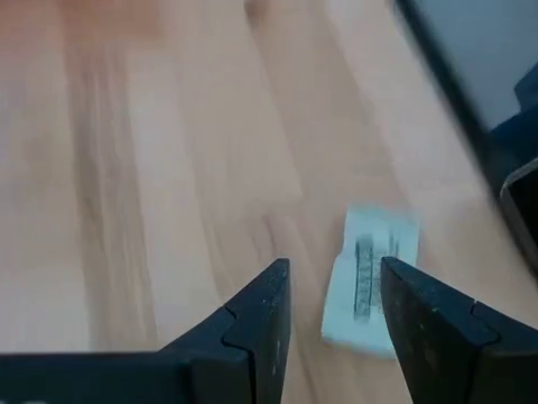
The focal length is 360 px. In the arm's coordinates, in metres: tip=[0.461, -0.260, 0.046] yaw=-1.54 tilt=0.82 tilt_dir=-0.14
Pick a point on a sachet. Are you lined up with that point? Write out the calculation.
Sachet: at (369, 275)
Going straight down, the gripper lands at: (305, 299)
Error right in the image: about 0.026 m
Error up in the image: about 0.011 m
Image right, in the arm's axes = (cos(yaw), sin(yaw)) = (cos(-1.54), sin(-1.54)) = (0.031, -1.000)
Image up, in the arm's axes = (-sin(yaw), cos(yaw)) = (1.000, 0.031)
Move = error right * image right + error up * image up = 0.026 * (0.031, -1.000) + 0.011 * (1.000, 0.031) = (0.012, -0.026) m
New position = tip + move = (0.461, -0.260) + (0.012, -0.026) = (0.473, -0.286) m
Length of the move = sqrt(0.012^2 + (-0.026)^2) = 0.029 m
Lined up (within 0.02 m)? 0.029 >= 0.02, so no
